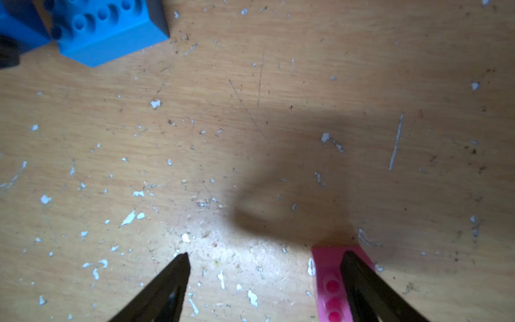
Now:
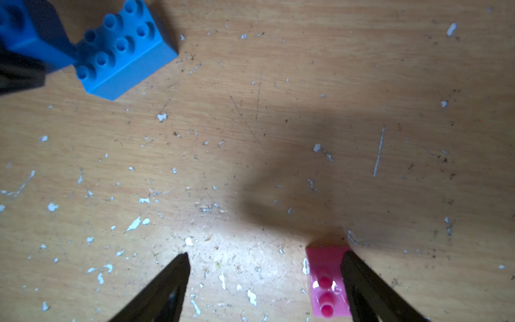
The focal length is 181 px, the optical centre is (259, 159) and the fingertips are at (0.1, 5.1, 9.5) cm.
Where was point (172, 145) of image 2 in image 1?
[167, 134]
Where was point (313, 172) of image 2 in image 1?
[321, 165]
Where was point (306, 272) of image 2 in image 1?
[311, 273]
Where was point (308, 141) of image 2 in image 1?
[315, 129]
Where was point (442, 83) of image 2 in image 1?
[474, 61]
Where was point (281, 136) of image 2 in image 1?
[286, 125]
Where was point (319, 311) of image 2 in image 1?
[325, 316]
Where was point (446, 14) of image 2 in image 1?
out of view
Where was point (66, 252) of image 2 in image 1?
[61, 246]
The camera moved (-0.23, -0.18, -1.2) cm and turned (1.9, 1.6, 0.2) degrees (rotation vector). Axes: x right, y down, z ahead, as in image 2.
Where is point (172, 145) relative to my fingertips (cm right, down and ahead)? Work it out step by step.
Match in image 1: (167, 134)
Lens distortion: small
Corrected for the turn = (167, 134) rotated by (-1.9, -1.6, -0.2) degrees = (161, 140)
Shift in x = 161 - 172 = -11 px
Pixels from centre = 161 - 259 = -98 px
Depth = (focal length * move right - pixels from centre * move ahead) / shift = (181 * (-0.23) - (-98) * (-1.2)) / (-11) = (-41.63 - 117.6) / (-11) = -159.23 / (-11) = 14.5 cm
Right of the camera = (x - centre x) * depth / focal length = (172 - 259) * 14.5 / 181 = -7.0 cm
Down from the camera = (y - centre y) * depth / focal length = (145 - 159) * 14.5 / 181 = -1.1 cm
Offset = (right, down, depth) - fingertips = (-7.0, -1.1, 14.5) - (0.1, 5.1, 9.5) = (-7.1, -6.2, 5.0) cm
Between the fingers? no
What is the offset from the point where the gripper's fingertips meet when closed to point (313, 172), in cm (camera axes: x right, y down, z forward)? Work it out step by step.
Match in image 1: (321, 165)
Lens distortion: small
Corrected for the turn = (321, 165) rotated by (-1.9, -1.6, -0.2) degrees = (316, 171)
Shift in x = 316 - 313 = 3 px, too small to triangulate
Estimated depth ~ 12.9 cm
Right of the camera = (x - centre x) * depth / focal length = (313 - 259) * 12.9 / 181 = 3.8 cm
Down from the camera = (y - centre y) * depth / focal length = (172 - 159) * 12.9 / 181 = 0.9 cm
Offset = (right, down, depth) - fingertips = (3.8, 0.9, 12.9) - (0.1, 5.1, 9.5) = (3.7, -4.2, 3.4) cm
Between the fingers? no
